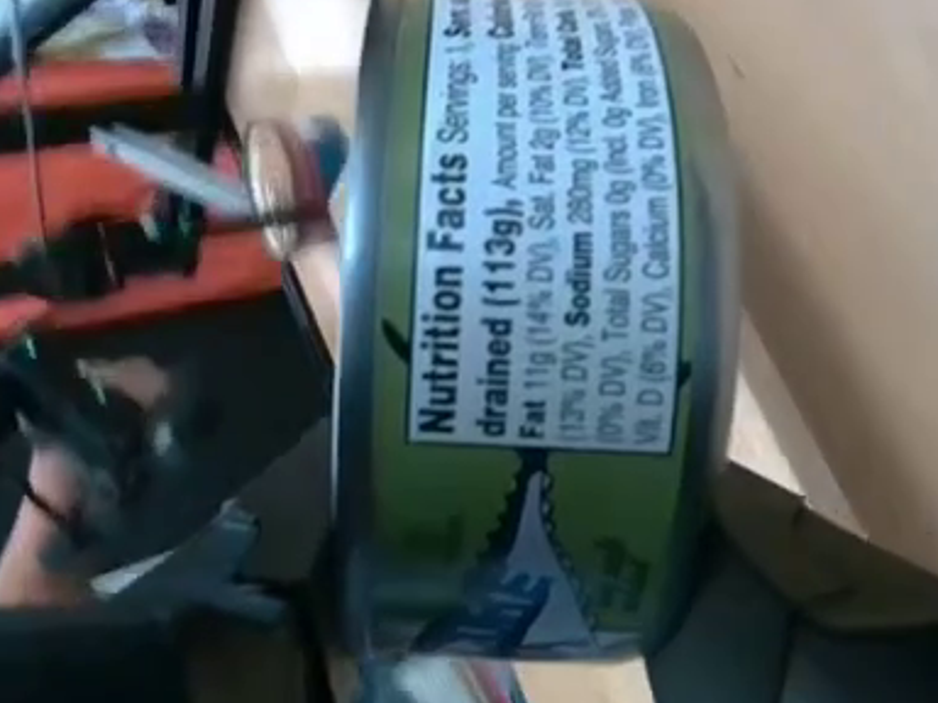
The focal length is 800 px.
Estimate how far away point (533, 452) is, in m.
0.073
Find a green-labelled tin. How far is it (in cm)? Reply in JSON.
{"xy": [533, 382], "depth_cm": 7.3}
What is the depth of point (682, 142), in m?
0.077
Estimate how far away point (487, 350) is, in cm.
7.2
